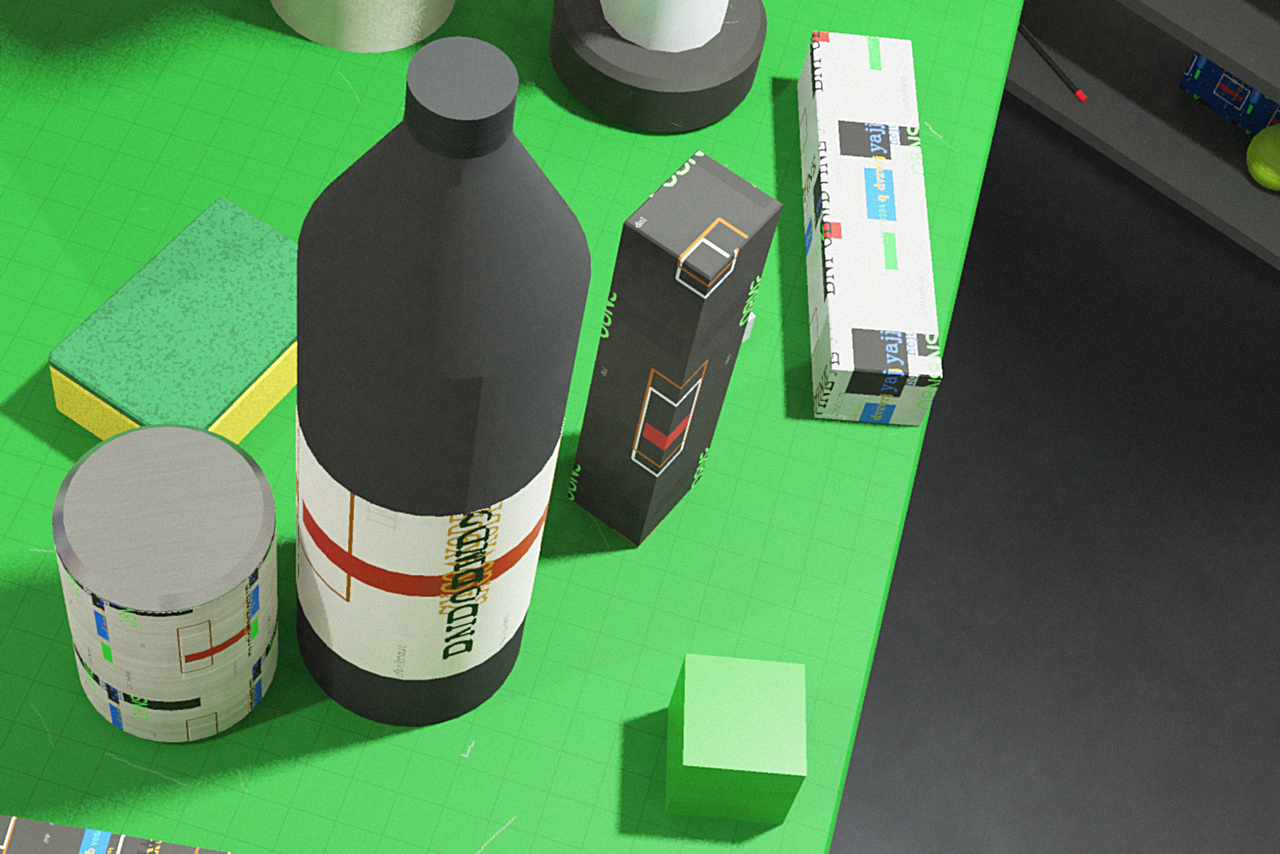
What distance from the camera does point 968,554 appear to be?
6.166 feet

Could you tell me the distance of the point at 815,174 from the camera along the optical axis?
0.943m

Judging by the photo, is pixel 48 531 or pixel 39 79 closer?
pixel 48 531

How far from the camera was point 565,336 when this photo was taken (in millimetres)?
623

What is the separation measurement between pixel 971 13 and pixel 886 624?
2.836 ft

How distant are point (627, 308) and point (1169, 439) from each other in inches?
52.46

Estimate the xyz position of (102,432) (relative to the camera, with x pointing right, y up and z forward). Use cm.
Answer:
(-21.5, -0.2, 84.2)

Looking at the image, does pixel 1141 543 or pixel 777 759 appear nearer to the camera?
pixel 777 759

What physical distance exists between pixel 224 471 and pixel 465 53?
0.213m

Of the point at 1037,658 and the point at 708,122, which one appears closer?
the point at 708,122

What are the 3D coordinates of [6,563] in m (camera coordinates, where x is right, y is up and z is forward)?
(-0.244, -0.053, 0.813)

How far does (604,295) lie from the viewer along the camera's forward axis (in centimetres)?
92.4

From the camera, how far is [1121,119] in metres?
2.181

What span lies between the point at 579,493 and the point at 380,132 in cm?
21.2

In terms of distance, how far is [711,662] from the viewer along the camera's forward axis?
0.780 meters

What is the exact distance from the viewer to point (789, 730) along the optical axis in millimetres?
769

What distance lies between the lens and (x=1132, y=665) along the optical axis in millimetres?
1839
